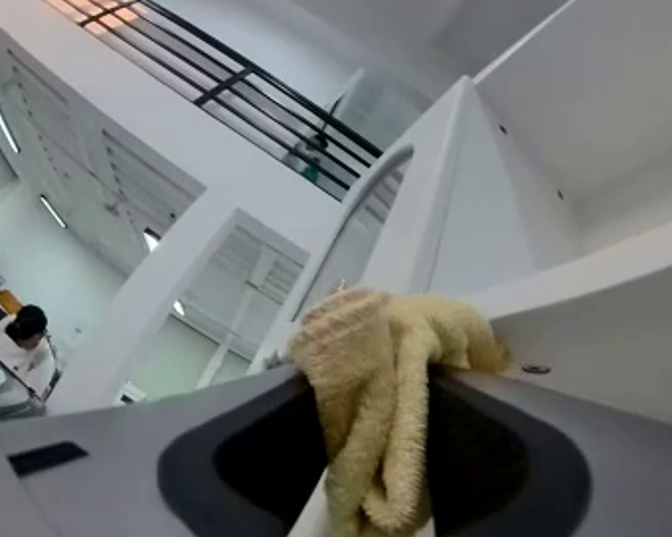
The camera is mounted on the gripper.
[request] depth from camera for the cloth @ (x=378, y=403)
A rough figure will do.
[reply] About 4 in.
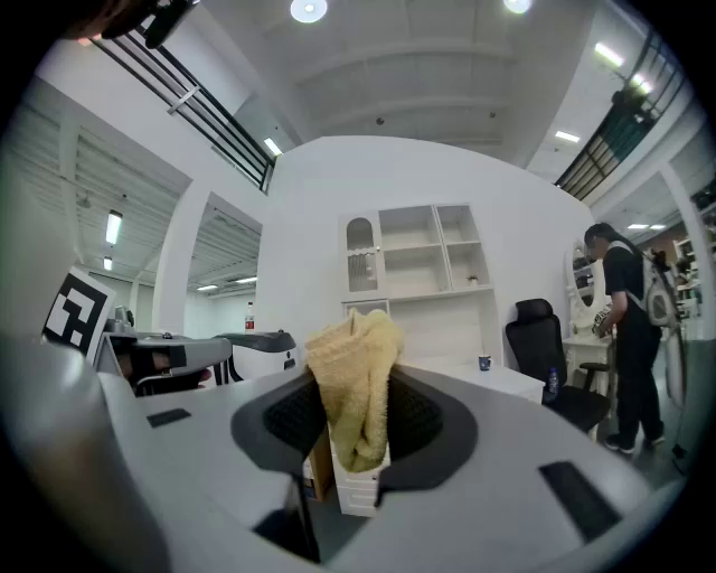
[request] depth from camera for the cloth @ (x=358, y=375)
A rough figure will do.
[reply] About 3 in.
